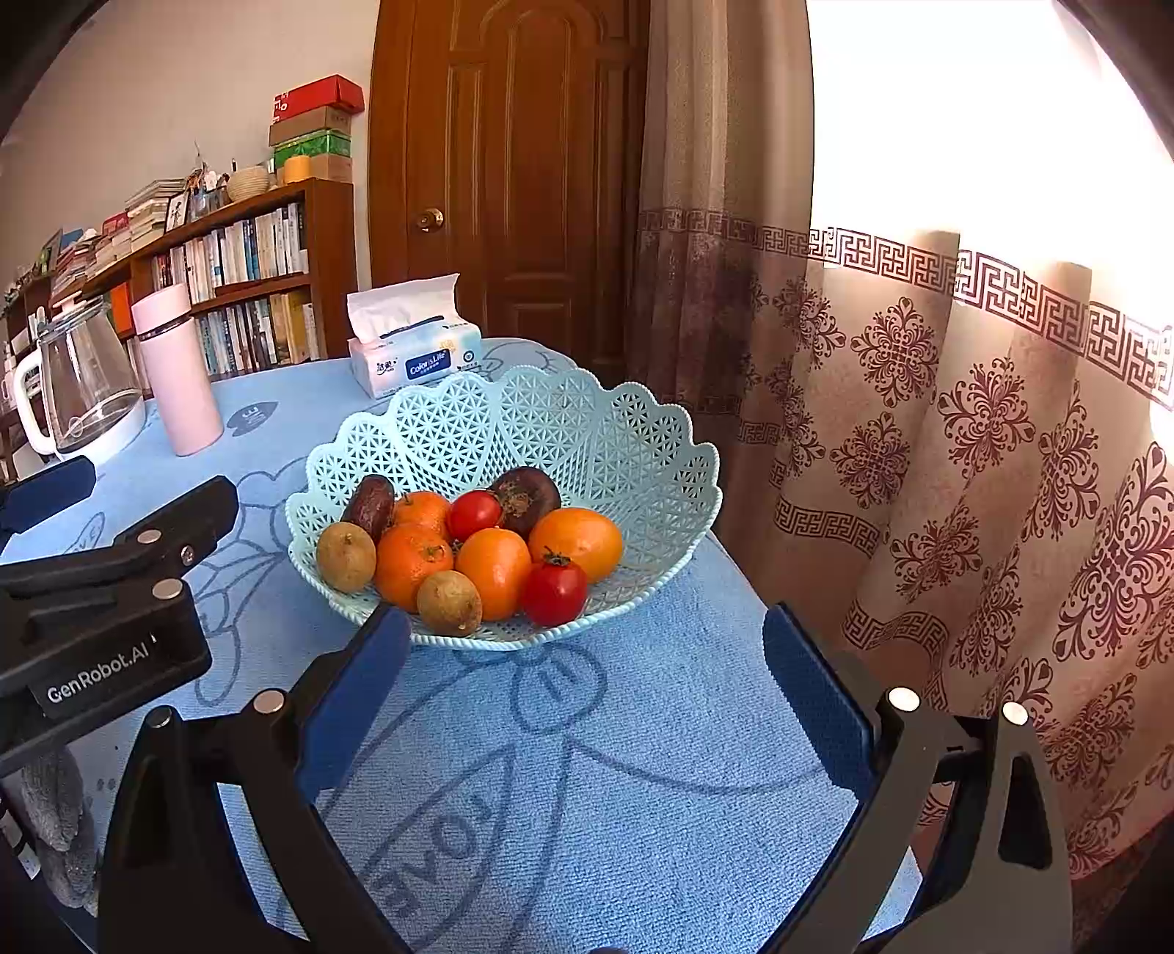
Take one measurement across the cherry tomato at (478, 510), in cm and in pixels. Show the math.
Real span ≈ 2.8 cm
Edges: (446, 525), (498, 501)
Span in pixels = √((498 − 446)² + (525 − 501)²) = 57 px
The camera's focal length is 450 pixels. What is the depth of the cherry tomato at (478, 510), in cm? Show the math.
Distance from the camera = focal length × real span ÷ span in pixels = 450 × 2.8 ÷ 57 = 22.1 cm
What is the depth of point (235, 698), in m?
0.14
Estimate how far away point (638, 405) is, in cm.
27.3
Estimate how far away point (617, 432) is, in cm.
28.1
